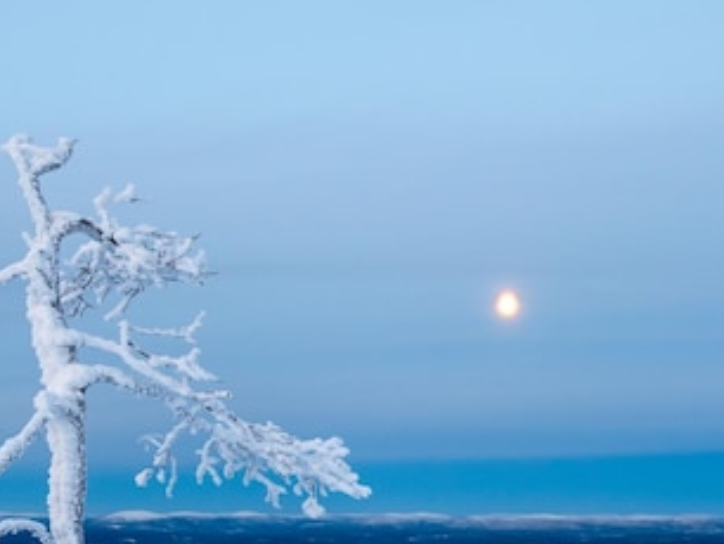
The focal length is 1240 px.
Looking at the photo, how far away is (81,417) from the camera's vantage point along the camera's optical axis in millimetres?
10938

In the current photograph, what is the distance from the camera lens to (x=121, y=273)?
38.4 feet

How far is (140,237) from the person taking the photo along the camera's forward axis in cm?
1162

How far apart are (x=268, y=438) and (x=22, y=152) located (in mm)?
3368

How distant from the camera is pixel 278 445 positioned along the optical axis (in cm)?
1118

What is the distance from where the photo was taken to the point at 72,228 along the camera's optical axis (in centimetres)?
1136

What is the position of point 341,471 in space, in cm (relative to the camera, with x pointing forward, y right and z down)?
(1093, -18, 177)

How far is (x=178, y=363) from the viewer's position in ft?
36.8

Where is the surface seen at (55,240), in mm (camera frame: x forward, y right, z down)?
(11286, -2714, -272)

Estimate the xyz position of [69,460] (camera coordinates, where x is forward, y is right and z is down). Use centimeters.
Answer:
(1096, -256, 166)

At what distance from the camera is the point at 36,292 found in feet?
36.7

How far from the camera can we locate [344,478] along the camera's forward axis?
35.6 ft

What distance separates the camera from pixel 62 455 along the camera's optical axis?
11.0m
